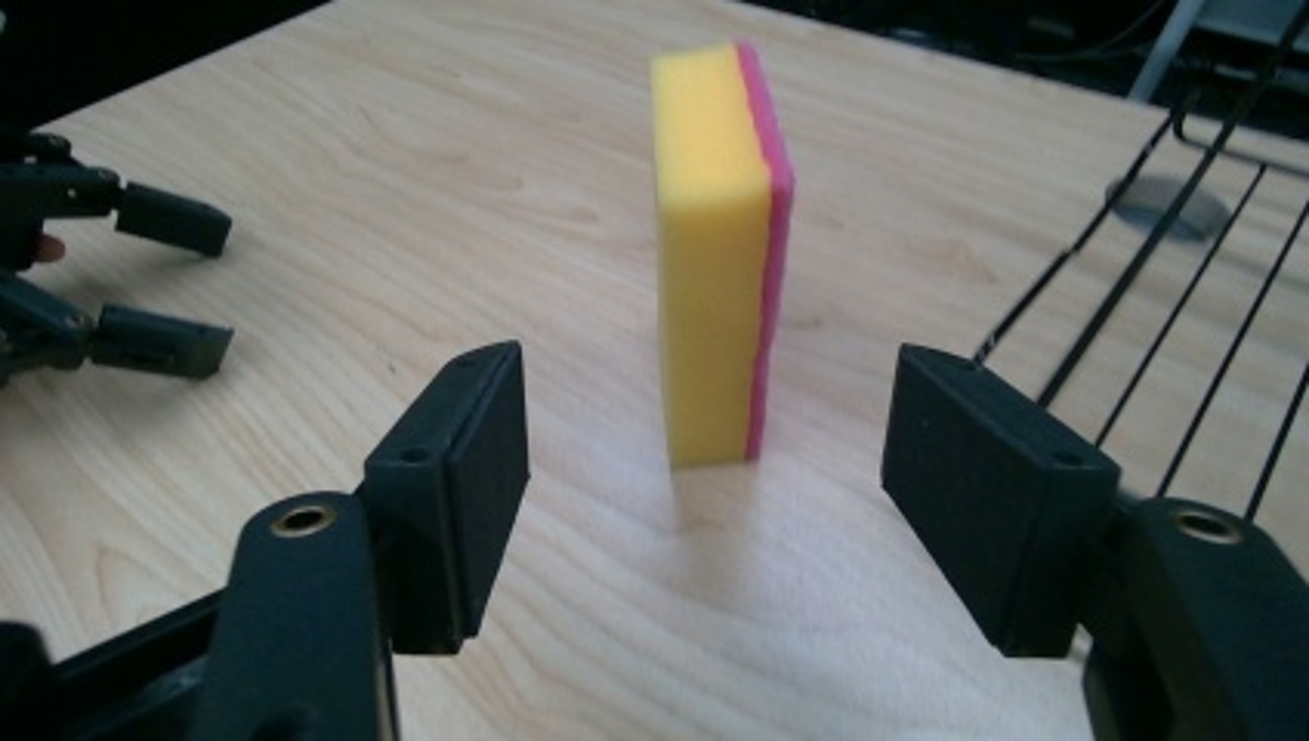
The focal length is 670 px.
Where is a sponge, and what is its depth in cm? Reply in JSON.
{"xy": [717, 257], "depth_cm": 15.4}
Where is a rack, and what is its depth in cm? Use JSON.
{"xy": [1205, 279], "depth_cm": 26.8}
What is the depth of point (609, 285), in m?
0.28
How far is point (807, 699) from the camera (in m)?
0.18
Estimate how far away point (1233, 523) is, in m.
0.07
